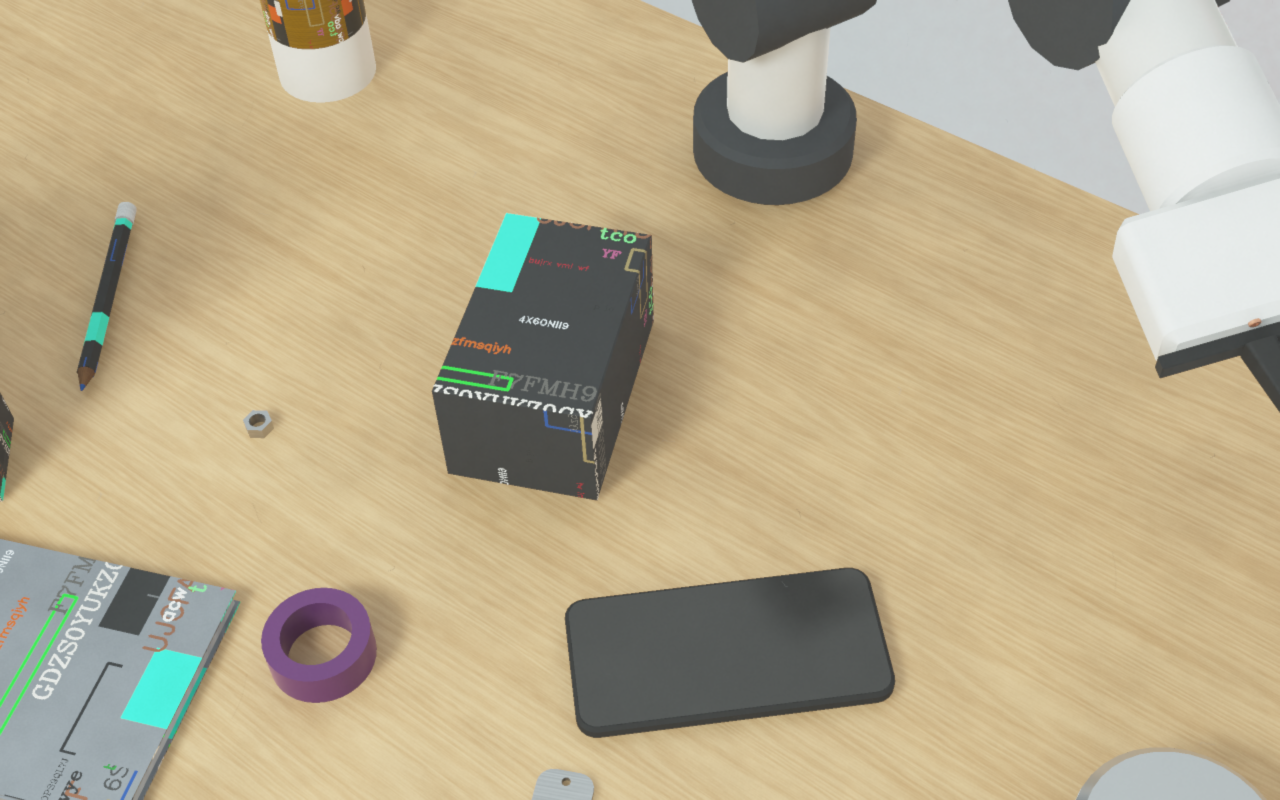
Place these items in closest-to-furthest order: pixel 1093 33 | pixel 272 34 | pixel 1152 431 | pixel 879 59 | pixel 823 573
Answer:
pixel 1093 33 < pixel 823 573 < pixel 1152 431 < pixel 272 34 < pixel 879 59

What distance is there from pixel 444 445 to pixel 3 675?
0.222 m

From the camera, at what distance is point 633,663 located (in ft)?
2.287

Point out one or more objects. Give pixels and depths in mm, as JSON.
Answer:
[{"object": "phone", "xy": [726, 652], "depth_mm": 700}, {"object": "pencil", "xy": [105, 293], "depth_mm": 849}]

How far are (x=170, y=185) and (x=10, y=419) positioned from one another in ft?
0.606

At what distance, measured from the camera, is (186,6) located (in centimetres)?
102.7

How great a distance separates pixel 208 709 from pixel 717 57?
510mm

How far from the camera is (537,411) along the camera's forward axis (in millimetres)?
720

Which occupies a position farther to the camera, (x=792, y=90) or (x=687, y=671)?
(x=792, y=90)

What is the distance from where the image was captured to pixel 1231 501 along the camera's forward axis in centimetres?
75.5

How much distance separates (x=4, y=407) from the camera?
0.793m

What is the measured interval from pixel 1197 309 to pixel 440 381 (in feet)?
1.090

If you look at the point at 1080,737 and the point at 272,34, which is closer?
the point at 1080,737

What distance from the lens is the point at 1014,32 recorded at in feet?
7.435

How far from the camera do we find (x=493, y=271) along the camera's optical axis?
0.775m

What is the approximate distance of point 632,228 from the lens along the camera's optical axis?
2.903 feet

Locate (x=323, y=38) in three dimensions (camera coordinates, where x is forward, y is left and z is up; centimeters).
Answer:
(92.6, 18.6, 21.3)

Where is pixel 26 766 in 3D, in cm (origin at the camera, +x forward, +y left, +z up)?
(67.0, 26.1, -15.6)
